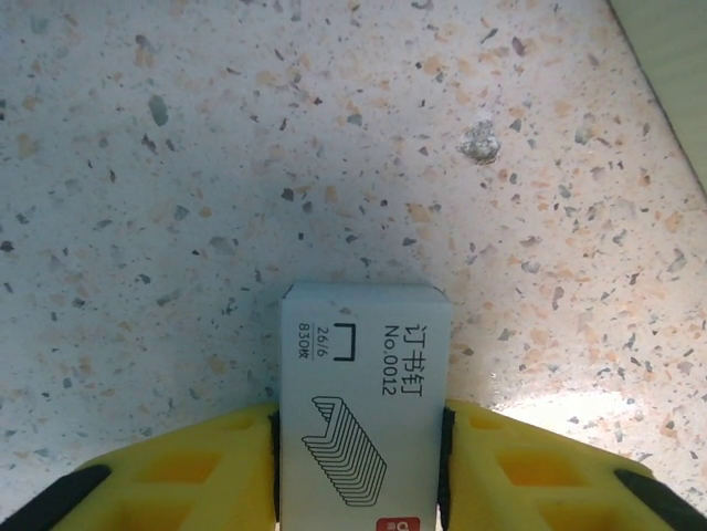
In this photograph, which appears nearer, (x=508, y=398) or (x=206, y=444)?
(x=206, y=444)

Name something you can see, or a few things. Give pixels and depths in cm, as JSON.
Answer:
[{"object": "paper box", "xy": [365, 409], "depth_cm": 8.1}]

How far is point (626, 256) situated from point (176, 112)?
0.098m

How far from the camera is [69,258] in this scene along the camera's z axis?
0.283 ft

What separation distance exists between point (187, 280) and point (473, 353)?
0.205 feet

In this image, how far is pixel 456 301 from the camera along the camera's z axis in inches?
3.60

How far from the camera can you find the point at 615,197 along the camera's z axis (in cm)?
9.0

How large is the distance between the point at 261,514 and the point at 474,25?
9.8 cm

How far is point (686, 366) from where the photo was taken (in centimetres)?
9.7

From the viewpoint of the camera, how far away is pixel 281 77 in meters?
0.083

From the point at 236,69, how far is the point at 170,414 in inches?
2.86

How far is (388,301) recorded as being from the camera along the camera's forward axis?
8.0cm

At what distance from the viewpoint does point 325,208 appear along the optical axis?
8.7 centimetres

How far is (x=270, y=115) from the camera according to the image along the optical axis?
8.4 centimetres

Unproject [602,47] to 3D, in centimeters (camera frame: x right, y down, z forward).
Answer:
(5.0, -4.3, 8.5)

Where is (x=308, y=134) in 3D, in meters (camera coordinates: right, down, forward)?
(-0.009, -0.026, 0.085)
